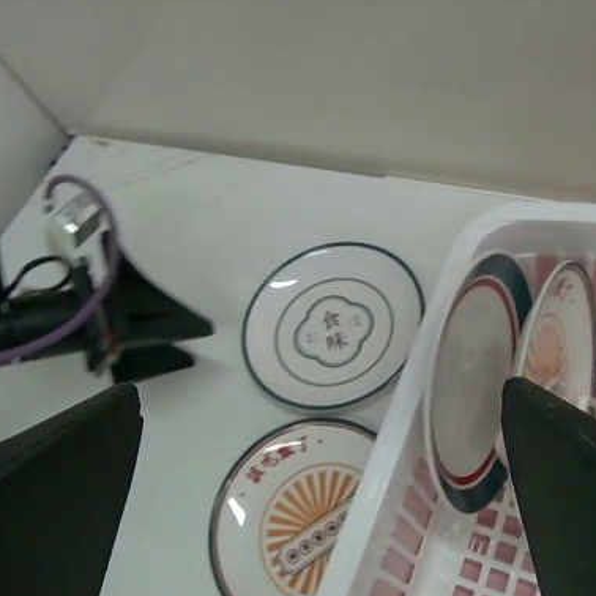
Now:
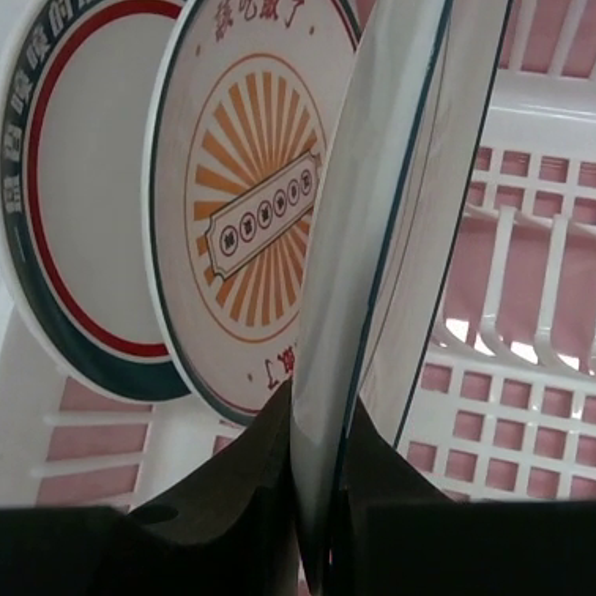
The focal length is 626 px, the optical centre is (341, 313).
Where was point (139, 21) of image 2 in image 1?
[479, 289]
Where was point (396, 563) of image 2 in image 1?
on the gripper
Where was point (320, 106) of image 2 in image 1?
[569, 344]
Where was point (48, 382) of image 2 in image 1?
[405, 484]
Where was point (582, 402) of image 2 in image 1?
out of view
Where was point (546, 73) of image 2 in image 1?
out of view
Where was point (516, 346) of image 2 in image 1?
out of view
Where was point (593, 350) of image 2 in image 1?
out of view
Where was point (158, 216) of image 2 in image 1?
hidden
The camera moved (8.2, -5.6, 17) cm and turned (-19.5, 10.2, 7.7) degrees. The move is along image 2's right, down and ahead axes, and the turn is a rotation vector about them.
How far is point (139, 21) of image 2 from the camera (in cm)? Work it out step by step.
Same point in image 1: (479, 289)
Lens distortion: small
With the camera's turn undone = (479, 289) rotated by (19.5, -10.2, -7.7) degrees = (351, 55)
Disparity in x = 351 - 139 = 212 px
Pixels from centre = 351 - 341 = 10 px
Depth = (focal length * move right - pixels from centre * move ahead) / disparity = (626 * 8.2 - 10 * 17) / 212 = (5133.2 - 170) / 212 = 4963.2 / 212 = 23.4 cm
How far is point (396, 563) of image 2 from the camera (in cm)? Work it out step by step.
Same point in image 1: it moves with the camera, so can't triangulate
Estimated depth ≈ 3.2 cm
